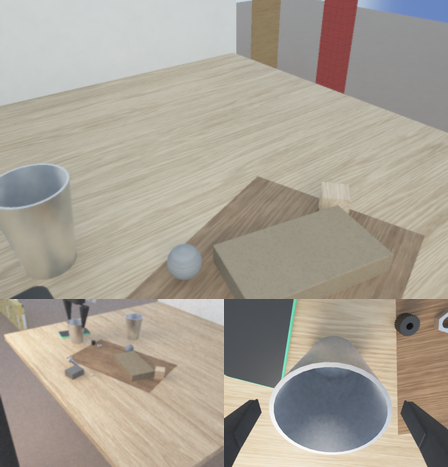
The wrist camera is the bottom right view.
How far off is the cup seen at [330, 401] from the gear seen at [403, 322]?
a. 15.6cm
b. 11.0cm
c. 5.4cm
d. 7.7cm
Answer: b.
How far is it from the phone seen at [257, 339] over to the nut seen at [439, 321]?
a. 11.7cm
b. 4.2cm
c. 7.0cm
d. 19.4cm
Answer: d.
Find the distance between the nut seen at [439, 321] and the camera.
a. 16.1cm
b. 34.2cm
Answer: a.
How far are the spot at pixel [394, 443] and the spot at pixel [226, 336] from each other?
a. 64.5cm
b. 43.5cm
c. 29.3cm
d. 95.7cm
Answer: c.
24cm: is the phone seen at [257, 339] farther than that from the camera?
a. No
b. Yes
Answer: a.
Are the camera and the cup seen at [330, 401] separated by more than 9cm?
a. Yes
b. No
Answer: a.
